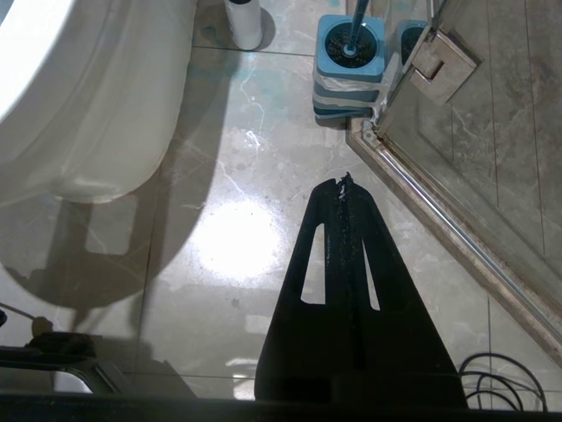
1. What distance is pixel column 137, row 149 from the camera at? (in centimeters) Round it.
Maybe 62cm.
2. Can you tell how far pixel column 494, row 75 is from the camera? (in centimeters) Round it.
It's about 39cm away.
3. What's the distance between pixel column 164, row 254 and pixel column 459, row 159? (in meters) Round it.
It's about 0.49m.
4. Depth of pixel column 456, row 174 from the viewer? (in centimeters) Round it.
Pixel column 456, row 174 sits about 54cm away.
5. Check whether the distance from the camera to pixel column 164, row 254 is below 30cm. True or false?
False.
